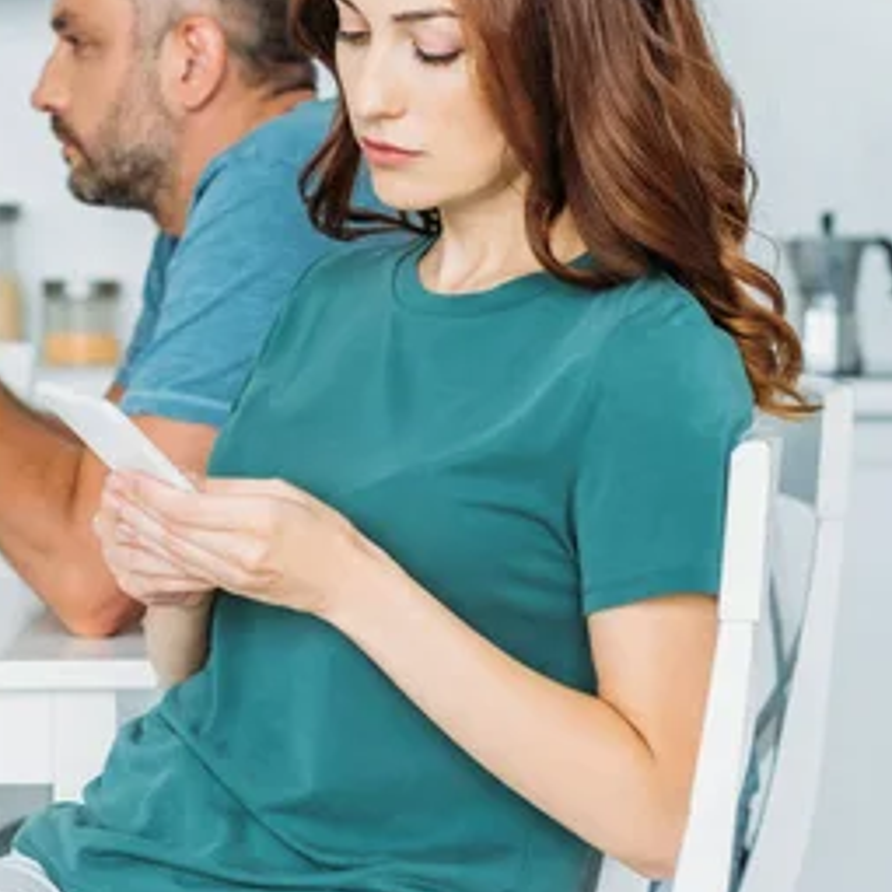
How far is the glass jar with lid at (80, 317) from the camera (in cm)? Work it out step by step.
Edges: (98, 278), (98, 368)
True span ≈ 12.3 cm
Apparent span = 368 - 278 = 90 px
Focal length ≈ 2710 px
Distance from the camera = focal length * true span / apparent span = 2710 * 12.3 / 90 = 370.4 cm
